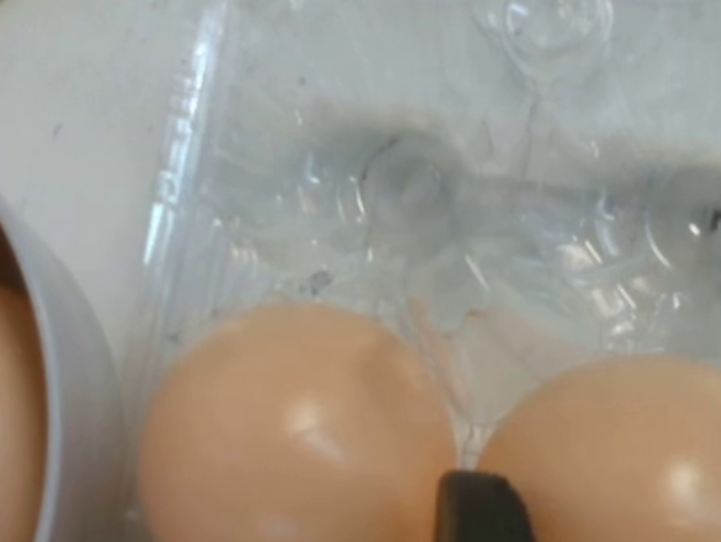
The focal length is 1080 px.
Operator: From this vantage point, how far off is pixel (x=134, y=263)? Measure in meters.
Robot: 0.189 meters
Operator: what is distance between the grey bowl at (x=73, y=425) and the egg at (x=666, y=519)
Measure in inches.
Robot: 3.2 inches
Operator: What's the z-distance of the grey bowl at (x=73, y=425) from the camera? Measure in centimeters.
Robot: 15.1 centimeters
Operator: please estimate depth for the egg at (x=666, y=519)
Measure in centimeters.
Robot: 12.2 centimeters
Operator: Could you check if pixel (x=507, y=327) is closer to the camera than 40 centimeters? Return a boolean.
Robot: true
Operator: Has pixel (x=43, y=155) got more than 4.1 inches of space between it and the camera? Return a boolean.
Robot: true
